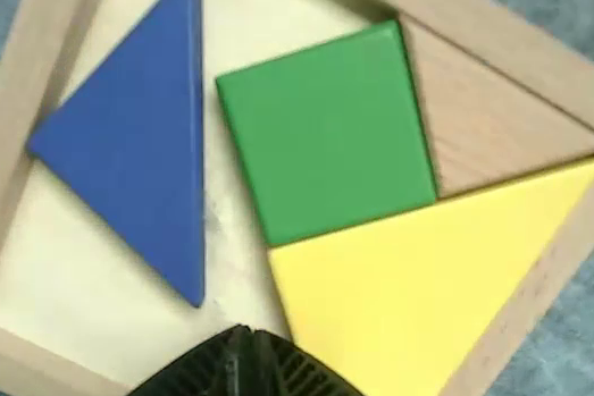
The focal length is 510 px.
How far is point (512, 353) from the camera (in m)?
0.109
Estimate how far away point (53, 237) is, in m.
0.112
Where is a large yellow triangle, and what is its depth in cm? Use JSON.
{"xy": [408, 300], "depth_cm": 10.7}
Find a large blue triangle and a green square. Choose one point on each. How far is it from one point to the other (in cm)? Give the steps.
Large blue triangle: at (134, 158), depth: about 10.3 cm
Green square: at (328, 131), depth: about 9.9 cm
Gap in the image plane: about 3.9 cm
Depth gap = 10.3 - 9.9 = 0.4 cm
Total distance = sqrt(gap in the image plane^2 + depth gap^2) = sqrt(3.9^2 + 0.4^2) = 3.9 cm
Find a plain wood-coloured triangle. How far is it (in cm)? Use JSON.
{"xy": [487, 119], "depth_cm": 9.9}
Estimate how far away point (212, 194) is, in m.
0.110
